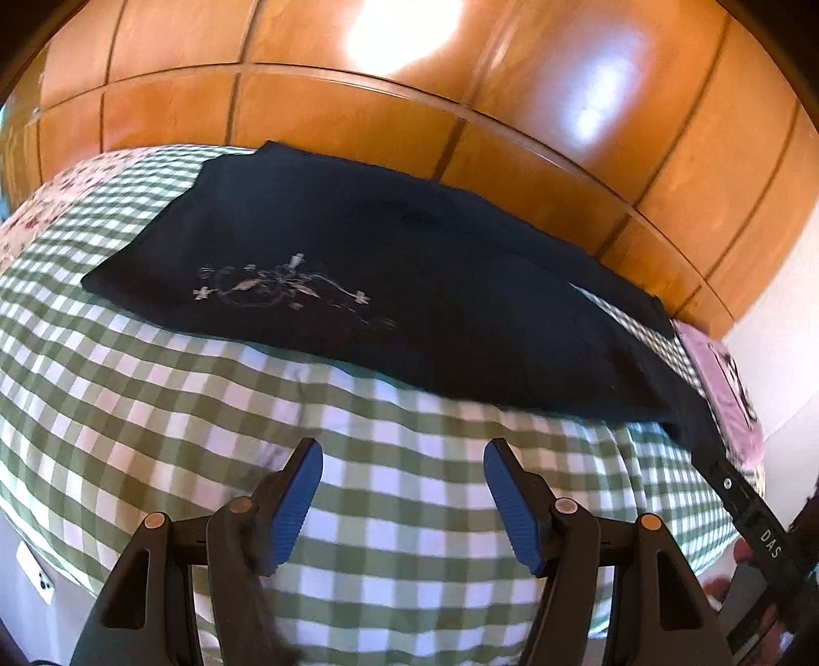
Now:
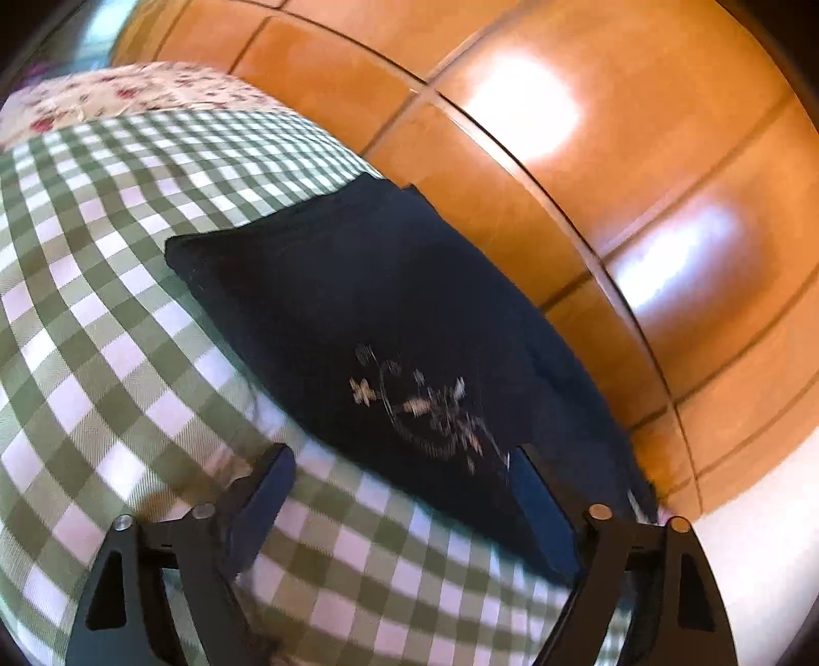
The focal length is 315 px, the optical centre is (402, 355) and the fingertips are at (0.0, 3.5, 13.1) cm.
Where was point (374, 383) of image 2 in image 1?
[212, 285]
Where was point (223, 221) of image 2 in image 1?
[114, 252]
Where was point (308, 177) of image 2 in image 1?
[171, 189]
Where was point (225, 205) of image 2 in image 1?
[114, 243]
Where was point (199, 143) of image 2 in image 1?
[90, 219]
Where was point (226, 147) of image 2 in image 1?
[108, 209]
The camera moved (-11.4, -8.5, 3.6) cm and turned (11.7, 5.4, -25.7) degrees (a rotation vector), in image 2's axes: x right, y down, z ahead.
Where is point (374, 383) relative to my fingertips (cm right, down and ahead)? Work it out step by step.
In image 1: (212, 285)
Lens distortion: too large to triangulate
Depth by eye ~ 14.6 cm
Right of the camera = (x - centre x) * depth / focal length = (374 - 402) * 14.6 / 315 = -1.3 cm
Down from the camera = (y - centre y) * depth / focal length = (383 - 355) * 14.6 / 315 = 1.3 cm
Offset = (right, down, depth) - fingertips = (-1.3, 1.3, 14.6) - (0.0, 3.5, 13.1) = (-1.3, -2.2, 1.5) cm
Is that point where the fingertips would close? no
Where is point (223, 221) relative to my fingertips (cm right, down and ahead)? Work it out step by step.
In image 1: (114, 252)
Lens distortion: too large to triangulate
Depth by eye ~ 14.5 cm
Right of the camera ~ -10.1 cm
Down from the camera ~ -7.6 cm
Offset = (right, down, depth) - fingertips = (-10.1, -7.6, 14.5) - (0.0, 3.5, 13.1) = (-10.1, -11.1, 1.4) cm
Is that point where the fingertips would close? no
